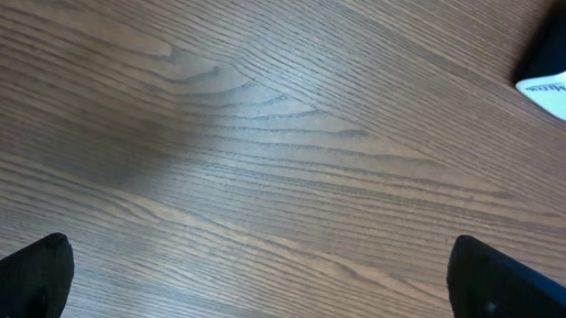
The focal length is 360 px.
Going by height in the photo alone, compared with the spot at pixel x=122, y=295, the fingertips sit higher.
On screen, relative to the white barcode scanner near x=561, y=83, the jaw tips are lower.
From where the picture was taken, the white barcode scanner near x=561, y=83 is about 30.9cm away.
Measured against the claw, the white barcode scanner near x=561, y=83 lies right.
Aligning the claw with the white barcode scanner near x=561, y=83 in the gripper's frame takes 26.7cm to the right and 2.8cm down.
